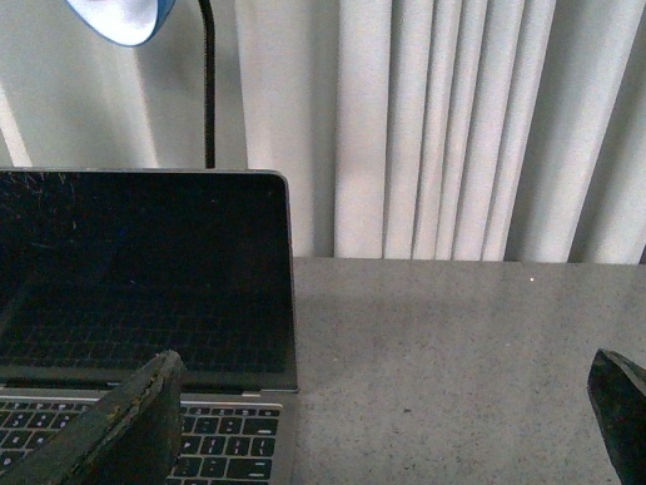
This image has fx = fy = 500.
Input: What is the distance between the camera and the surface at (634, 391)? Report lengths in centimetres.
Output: roughly 8.5 centimetres
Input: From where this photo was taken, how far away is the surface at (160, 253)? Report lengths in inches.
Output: roughly 13.7 inches
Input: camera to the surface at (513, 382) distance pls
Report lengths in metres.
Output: roughly 0.441 metres
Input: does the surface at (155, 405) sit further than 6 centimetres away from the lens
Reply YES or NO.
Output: YES
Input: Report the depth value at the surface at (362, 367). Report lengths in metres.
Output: roughly 0.462 metres
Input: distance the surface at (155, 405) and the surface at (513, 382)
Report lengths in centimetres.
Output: roughly 42.0 centimetres
